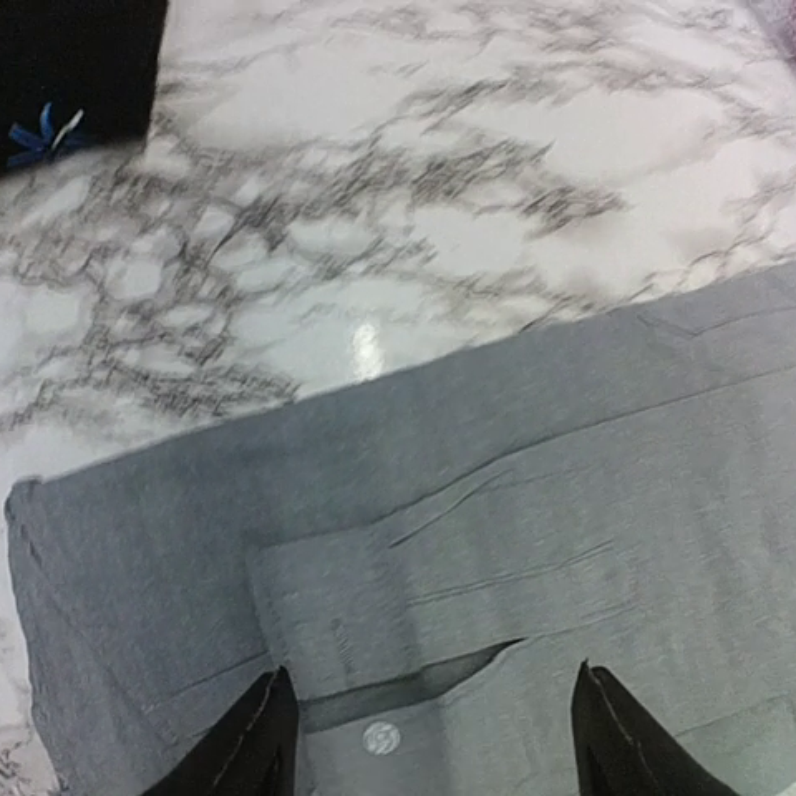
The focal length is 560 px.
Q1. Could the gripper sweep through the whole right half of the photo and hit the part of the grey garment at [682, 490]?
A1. yes

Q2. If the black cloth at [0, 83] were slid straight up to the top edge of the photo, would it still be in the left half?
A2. yes

